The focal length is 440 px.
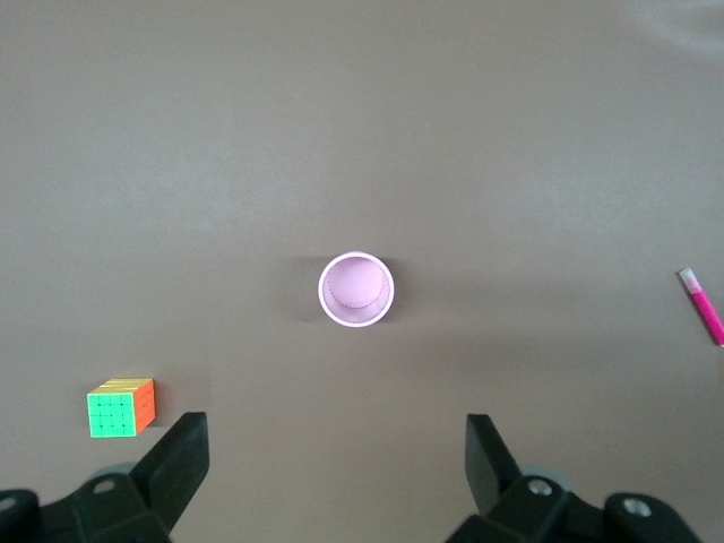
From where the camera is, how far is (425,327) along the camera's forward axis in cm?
62.9

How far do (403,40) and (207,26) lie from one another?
261 mm

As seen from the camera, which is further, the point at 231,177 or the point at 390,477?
the point at 390,477

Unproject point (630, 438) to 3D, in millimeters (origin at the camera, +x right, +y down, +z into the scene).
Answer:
(401, 245, 655)

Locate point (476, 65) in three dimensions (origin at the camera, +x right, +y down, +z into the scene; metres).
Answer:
(0.152, -0.287, 0.592)

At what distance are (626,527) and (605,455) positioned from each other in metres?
0.682

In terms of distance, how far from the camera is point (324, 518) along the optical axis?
654mm

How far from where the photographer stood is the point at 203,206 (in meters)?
0.602

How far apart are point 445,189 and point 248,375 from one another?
0.383 m

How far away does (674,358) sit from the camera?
64.5 cm

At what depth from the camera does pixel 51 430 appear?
0.628 metres

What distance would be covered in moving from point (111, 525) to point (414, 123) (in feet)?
1.921

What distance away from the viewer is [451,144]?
0.603 m

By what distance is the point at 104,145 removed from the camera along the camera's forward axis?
0.589m

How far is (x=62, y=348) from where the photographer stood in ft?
2.023

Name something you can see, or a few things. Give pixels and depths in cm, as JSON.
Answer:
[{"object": "pink cup", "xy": [356, 290], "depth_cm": 61.0}]

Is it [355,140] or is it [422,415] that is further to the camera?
[422,415]
